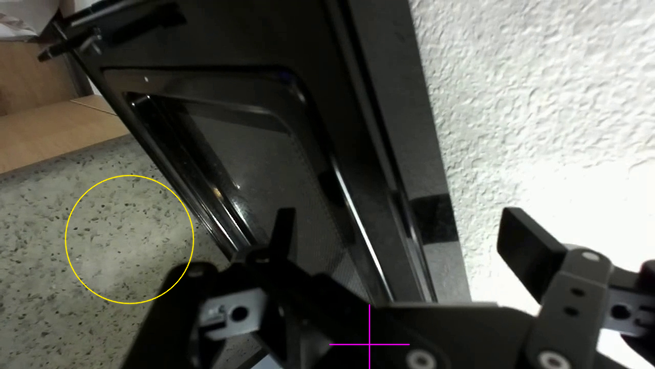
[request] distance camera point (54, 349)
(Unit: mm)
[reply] ~312 millimeters.
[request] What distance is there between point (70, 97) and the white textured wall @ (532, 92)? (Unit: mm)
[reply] ~1138 millimeters.
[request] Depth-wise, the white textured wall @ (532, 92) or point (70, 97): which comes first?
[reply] The white textured wall @ (532, 92).
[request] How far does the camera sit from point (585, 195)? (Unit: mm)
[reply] ~202 millimeters.
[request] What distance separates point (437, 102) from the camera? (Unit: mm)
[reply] ~242 millimeters.
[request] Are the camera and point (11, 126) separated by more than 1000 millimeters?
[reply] No.
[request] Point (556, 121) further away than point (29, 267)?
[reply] No.
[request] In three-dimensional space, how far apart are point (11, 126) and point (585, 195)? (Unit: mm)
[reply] ~884 millimeters.
